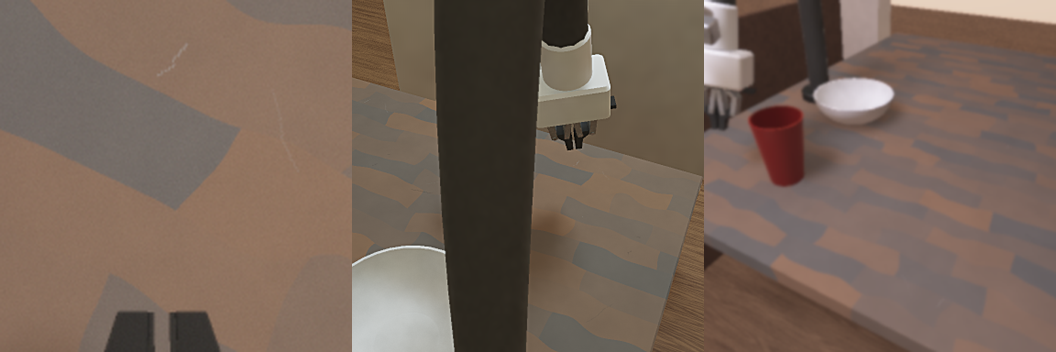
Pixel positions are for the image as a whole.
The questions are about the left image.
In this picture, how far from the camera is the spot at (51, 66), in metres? 0.227 metres, roughly.
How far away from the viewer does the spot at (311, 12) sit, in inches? It's roughly 9.5 inches from the lens.
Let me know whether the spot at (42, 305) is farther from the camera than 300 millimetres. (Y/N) N.
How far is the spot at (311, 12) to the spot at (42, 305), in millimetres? I'd say 129 millimetres.
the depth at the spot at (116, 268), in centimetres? The spot at (116, 268) sits about 23.7 centimetres away.
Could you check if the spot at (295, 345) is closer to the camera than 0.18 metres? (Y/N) N.
